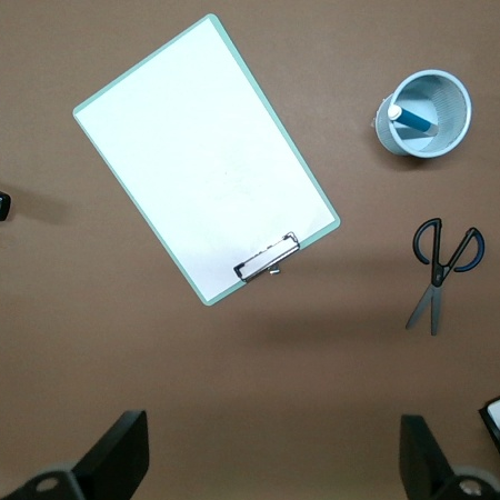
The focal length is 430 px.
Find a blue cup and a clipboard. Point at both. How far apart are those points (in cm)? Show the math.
Blue cup: at (442, 95), depth ≈ 49.8 cm
Clipboard: at (205, 157), depth ≈ 56.1 cm
Offset across the image ≈ 29.7 cm
Depth offset = 56.1 − 49.8 = 6.3 cm
Total distance = √(offset across the image² + depth offset²) = √(29.7² + 6.3²) = 30.4 cm
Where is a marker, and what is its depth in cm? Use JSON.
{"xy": [412, 120], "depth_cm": 48.0}
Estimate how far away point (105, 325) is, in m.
0.61
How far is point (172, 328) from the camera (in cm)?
61.1
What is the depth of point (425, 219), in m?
0.58
